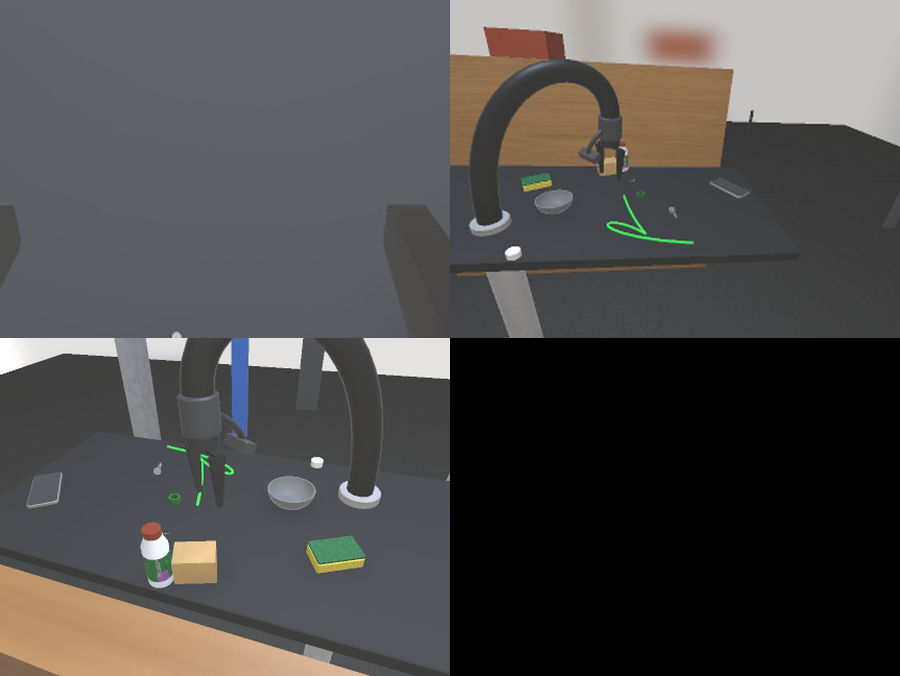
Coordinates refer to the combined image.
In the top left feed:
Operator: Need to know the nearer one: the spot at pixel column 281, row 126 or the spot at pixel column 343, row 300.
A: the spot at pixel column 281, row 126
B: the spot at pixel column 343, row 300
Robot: A
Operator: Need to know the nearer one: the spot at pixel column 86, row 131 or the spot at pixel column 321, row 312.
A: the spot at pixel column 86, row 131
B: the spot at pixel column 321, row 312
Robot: A
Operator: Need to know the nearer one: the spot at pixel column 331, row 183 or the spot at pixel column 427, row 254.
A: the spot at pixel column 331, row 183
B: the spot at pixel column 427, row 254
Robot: B
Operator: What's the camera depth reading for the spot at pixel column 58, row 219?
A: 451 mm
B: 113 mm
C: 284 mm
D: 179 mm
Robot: D
